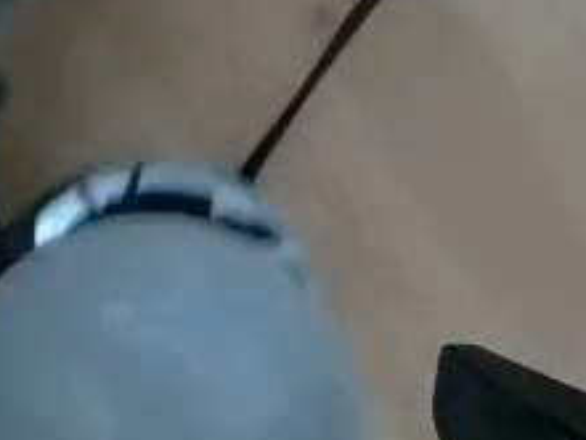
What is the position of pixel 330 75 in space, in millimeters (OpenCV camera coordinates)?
(10, -43, 264)

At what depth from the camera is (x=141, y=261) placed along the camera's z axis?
4.59 inches

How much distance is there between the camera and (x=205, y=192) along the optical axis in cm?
23.9

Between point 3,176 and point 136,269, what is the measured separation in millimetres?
147

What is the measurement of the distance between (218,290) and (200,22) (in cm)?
15.8

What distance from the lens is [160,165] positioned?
248mm

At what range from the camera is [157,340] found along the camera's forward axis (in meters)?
0.113

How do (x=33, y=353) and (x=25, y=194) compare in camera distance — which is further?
(x=25, y=194)

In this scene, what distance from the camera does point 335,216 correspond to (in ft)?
0.861

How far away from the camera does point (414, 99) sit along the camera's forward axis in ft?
0.878

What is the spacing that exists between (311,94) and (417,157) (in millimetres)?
36

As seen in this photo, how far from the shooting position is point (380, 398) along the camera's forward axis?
0.860 feet

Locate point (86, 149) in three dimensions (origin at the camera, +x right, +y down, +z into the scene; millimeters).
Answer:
(-62, -21, 251)

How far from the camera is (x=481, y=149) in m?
0.270

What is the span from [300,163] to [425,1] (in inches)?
2.39

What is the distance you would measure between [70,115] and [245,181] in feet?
0.183

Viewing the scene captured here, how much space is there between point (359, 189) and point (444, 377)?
0.156 metres

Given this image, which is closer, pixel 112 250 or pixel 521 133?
pixel 112 250

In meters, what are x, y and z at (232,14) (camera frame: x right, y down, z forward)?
(-0.019, -0.062, 0.260)

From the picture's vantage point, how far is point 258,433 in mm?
115
